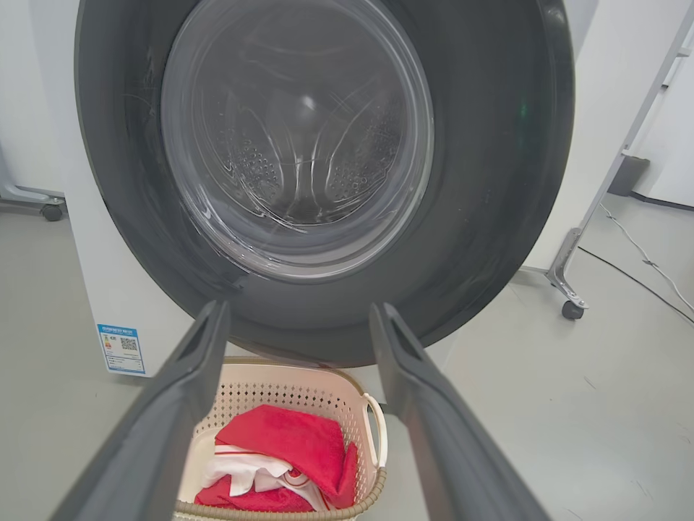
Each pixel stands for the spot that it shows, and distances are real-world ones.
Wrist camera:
Operator: Checking: how far is pixel (272, 182) from pixel (337, 126)? No need to be exact. Write numbers in words.
Robot: nine centimetres
Operator: Please report the distance between the lens and pixel (225, 236). No need to be exact. Write numbers in words.
Robot: forty centimetres
Operator: Am I right that pixel (27, 375) is closer to the camera than pixel (580, 427), or not? Return a boolean.
Robot: true
